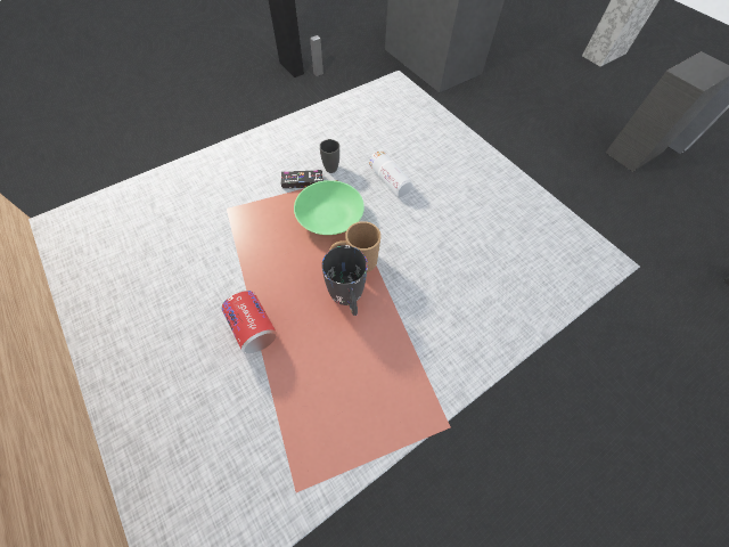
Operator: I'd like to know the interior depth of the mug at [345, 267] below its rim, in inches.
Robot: roughly 4.3 in
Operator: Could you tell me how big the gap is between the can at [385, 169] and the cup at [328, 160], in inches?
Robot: roughly 3.1 in
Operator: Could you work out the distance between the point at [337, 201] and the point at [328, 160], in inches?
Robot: roughly 4.4 in
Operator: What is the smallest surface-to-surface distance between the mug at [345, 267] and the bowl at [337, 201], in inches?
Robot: roughly 3.5 in
